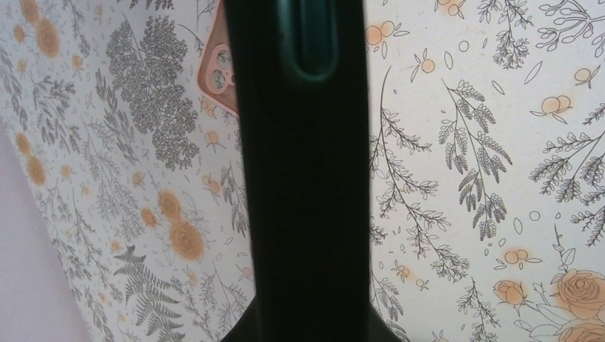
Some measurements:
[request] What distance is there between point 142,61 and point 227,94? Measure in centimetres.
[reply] 10.7 centimetres
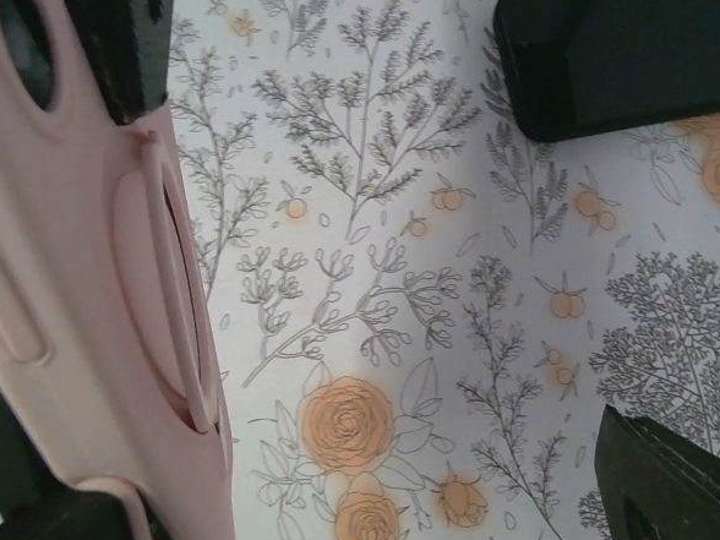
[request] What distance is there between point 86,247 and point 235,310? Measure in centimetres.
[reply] 17.1 centimetres
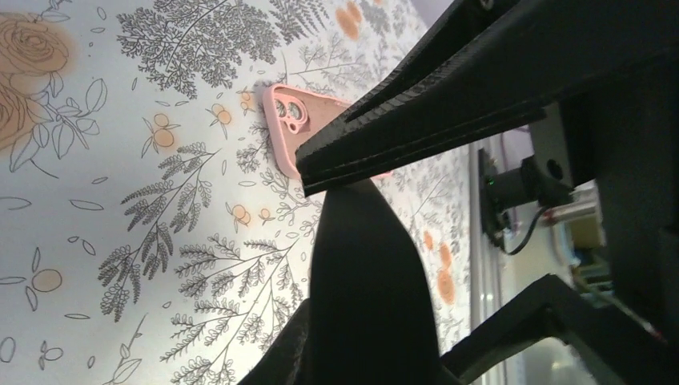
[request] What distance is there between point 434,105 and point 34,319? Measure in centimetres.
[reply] 16.5 centimetres
